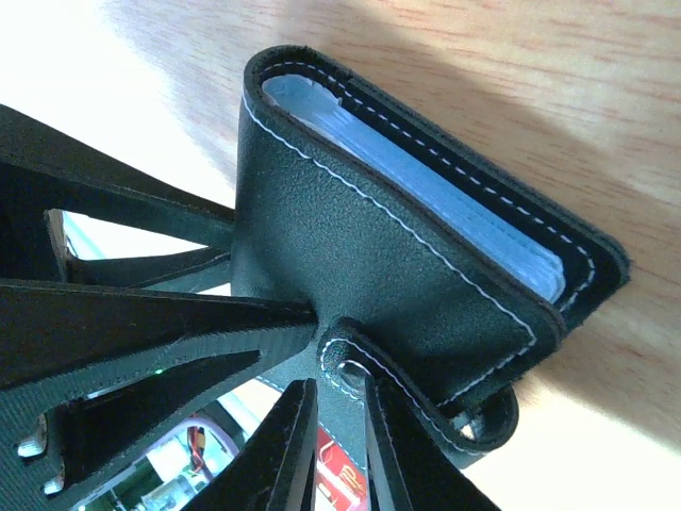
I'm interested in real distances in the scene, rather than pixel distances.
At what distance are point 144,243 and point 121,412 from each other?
0.193m

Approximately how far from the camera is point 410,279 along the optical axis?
7.2 cm

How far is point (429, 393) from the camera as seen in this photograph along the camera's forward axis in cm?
8.3

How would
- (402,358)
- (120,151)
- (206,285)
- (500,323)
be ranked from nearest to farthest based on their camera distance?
(500,323)
(402,358)
(206,285)
(120,151)

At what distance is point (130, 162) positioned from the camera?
213 millimetres

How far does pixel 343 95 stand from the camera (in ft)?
0.265

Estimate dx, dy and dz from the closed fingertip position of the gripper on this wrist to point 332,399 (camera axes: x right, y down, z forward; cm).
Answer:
(-0.2, 0.7, 2.1)

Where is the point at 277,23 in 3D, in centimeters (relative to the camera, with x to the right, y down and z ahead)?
(-1.3, -4.9, 8.9)

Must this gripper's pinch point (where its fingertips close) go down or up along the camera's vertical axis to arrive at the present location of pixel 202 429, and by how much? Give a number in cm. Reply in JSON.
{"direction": "down", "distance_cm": 11.8}

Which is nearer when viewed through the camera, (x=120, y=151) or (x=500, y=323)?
(x=500, y=323)

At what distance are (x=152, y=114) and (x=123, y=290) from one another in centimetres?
10.7

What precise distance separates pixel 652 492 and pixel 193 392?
0.098 meters

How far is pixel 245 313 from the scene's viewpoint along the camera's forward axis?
0.093 m

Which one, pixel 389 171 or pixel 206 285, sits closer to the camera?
pixel 389 171

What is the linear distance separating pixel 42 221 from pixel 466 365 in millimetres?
99

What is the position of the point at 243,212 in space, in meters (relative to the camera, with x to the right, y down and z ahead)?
(-0.022, -0.010, 0.100)

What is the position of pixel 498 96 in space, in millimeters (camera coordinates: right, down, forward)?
(24, -23, 63)

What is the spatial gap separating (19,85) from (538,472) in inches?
16.58

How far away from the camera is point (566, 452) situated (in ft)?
0.287

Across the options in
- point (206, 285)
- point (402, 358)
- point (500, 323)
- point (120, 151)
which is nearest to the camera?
point (500, 323)

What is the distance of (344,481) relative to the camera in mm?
203

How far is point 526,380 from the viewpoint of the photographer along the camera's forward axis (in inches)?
3.39

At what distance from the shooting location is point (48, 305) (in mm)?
69

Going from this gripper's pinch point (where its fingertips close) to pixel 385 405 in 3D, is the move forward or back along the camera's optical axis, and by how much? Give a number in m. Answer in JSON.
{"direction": "back", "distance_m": 0.018}

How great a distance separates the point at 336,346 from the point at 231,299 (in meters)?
0.026

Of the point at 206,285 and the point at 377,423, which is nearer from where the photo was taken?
the point at 377,423

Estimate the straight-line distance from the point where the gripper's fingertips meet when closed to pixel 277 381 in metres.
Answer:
0.047
